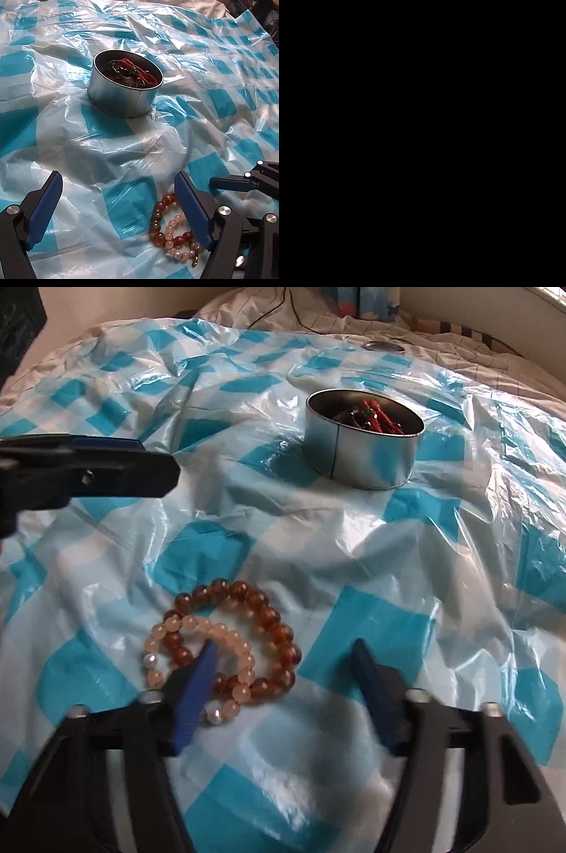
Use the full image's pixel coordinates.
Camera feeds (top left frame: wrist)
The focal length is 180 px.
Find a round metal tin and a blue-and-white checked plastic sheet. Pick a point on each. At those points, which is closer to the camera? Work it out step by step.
Round metal tin: at (126, 89), depth ≈ 20.0 cm
Blue-and-white checked plastic sheet: at (2, 124), depth ≈ 17.5 cm
Comparison: 17.5 < 20.0
Answer: blue-and-white checked plastic sheet
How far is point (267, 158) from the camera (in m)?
0.231
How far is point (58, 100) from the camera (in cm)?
20.3
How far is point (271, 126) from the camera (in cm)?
29.3
